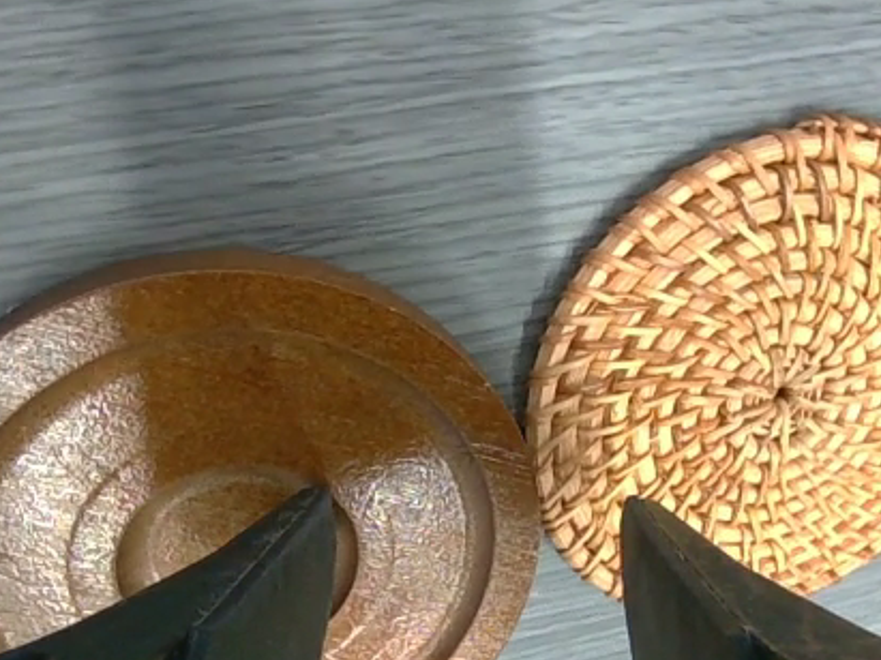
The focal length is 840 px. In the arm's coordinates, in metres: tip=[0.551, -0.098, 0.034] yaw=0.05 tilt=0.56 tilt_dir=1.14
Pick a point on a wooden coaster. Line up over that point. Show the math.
Wooden coaster: at (146, 408)
Where the gripper would land: (472, 503)
Offset right in the picture ≈ -0.052 m
Offset up in the picture ≈ 0.024 m
Picture right, in the arm's axes = (cos(yaw), sin(yaw)) = (cos(0.05), sin(0.05)) = (0.999, 0.050)
Picture up, in the arm's axes = (-sin(yaw), cos(yaw)) = (-0.050, 0.999)
Move = offset right · picture right + offset up · picture up = -0.052 · (0.999, 0.050) + 0.024 · (-0.050, 0.999) = (-0.053, 0.021) m
Goal = tip + move = (0.551, -0.098) + (-0.053, 0.021) = (0.498, -0.077) m
Distance to move = √((-0.053)² + 0.021²) = 0.057 m
Lined up to begin with (within 0.02 m)? 0.057 ≥ 0.02, so no
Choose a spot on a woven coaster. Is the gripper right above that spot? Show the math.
Woven coaster: at (770, 356)
Where the gripper would land: (472, 503)
Offset right in the picture ≈ 0.058 m
Offset up in the picture ≈ 0.023 m
Picture right, in the arm's axes = (cos(yaw), sin(yaw)) = (cos(0.05), sin(0.05)) = (0.999, 0.050)
Picture up, in the arm's axes = (-sin(yaw), cos(yaw)) = (-0.050, 0.999)
Move = offset right · picture right + offset up · picture up = 0.058 · (0.999, 0.050) + 0.023 · (-0.050, 0.999) = (0.057, 0.026) m
Goal = tip + move = (0.551, -0.098) + (0.057, 0.026) = (0.608, -0.072) m
Distance to move = √(0.057² + 0.026²) = 0.063 m
Lined up (within 0.02 m)? 0.063 ≥ 0.02, so no
